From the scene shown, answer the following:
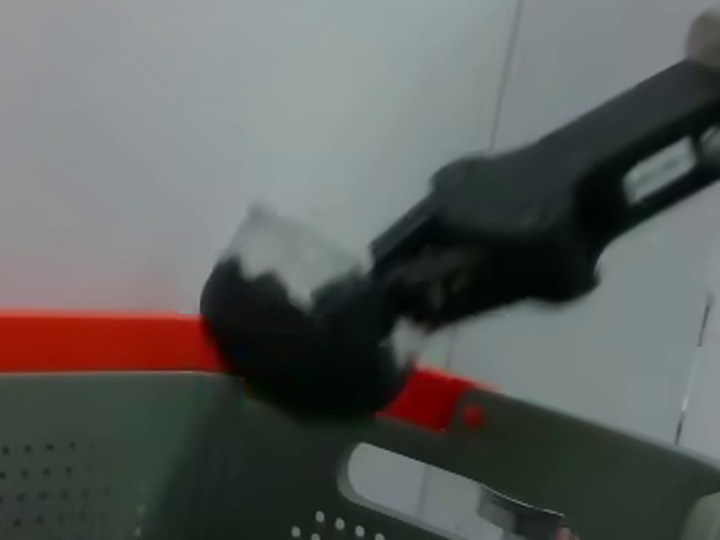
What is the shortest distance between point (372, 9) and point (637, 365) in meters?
0.433

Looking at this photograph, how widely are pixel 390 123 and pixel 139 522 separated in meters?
0.242

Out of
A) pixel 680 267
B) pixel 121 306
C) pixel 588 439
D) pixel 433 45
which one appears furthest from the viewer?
pixel 680 267

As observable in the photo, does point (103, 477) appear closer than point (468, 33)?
Yes

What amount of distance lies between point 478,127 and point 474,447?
256 millimetres

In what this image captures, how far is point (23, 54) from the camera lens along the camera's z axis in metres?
0.468

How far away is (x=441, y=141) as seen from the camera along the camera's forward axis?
0.677 meters

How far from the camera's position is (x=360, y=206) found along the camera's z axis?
0.637 metres

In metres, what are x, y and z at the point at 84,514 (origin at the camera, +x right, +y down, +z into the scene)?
(-0.114, 0.102, 0.507)

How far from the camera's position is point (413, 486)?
72.5 centimetres

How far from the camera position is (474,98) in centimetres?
69.2

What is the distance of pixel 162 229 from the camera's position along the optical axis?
1.770 ft

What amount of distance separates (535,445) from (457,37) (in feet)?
0.890

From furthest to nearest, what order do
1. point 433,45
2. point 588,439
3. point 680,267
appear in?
point 680,267, point 433,45, point 588,439

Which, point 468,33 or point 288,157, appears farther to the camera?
point 468,33

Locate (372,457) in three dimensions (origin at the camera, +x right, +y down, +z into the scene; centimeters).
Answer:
(0.7, 10.6, 69.8)

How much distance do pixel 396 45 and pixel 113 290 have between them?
20.4 cm

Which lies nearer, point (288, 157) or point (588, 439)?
point (588, 439)

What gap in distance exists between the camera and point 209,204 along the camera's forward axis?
0.557m

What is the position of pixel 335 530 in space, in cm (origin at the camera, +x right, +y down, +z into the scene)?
(-1.0, 11.2, 52.6)

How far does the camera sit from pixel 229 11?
0.543m

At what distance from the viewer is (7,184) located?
0.475m

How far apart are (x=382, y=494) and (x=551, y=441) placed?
0.827 feet
